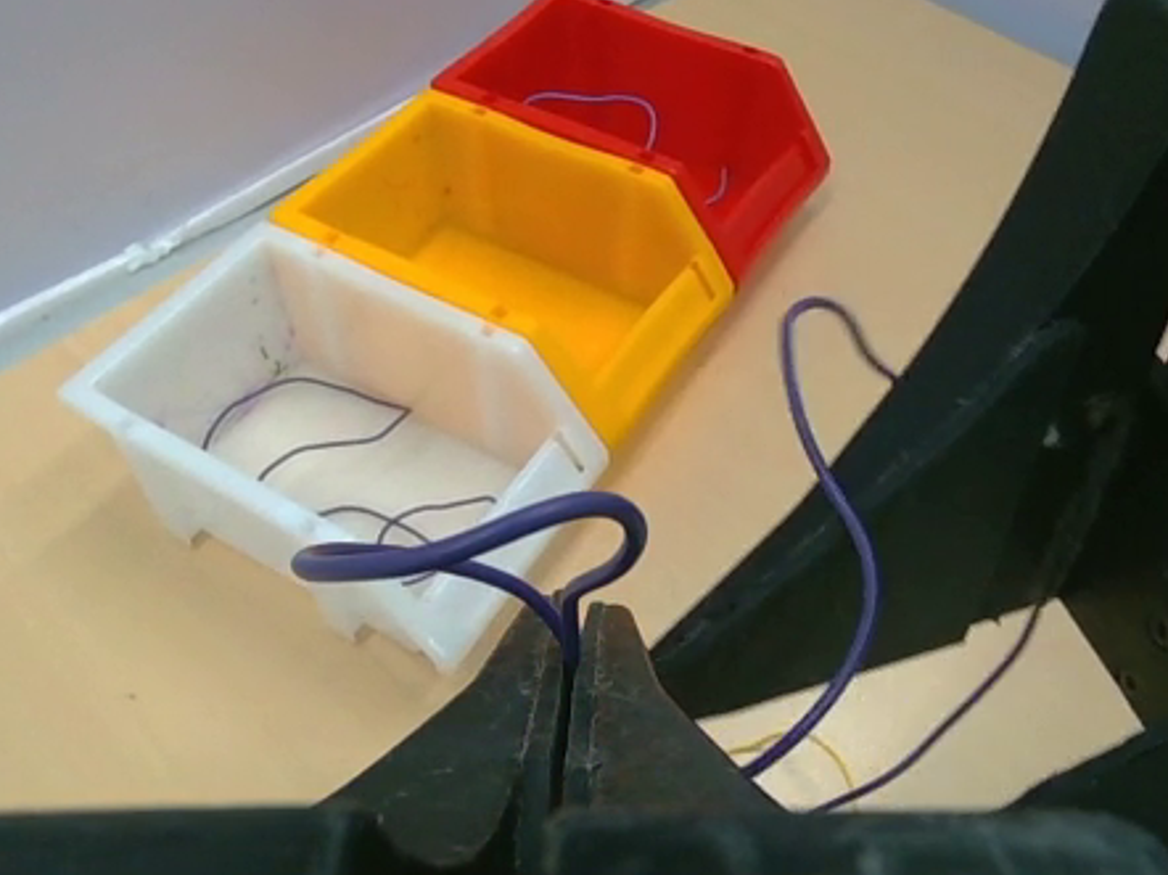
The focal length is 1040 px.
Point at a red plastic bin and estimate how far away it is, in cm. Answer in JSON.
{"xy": [733, 133], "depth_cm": 57.8}
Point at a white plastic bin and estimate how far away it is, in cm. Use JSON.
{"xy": [281, 307], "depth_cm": 47.5}
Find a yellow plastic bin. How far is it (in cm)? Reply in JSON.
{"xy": [550, 239], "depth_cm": 53.7}
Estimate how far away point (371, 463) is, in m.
0.471
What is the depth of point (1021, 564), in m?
0.162
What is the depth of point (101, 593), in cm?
43.4
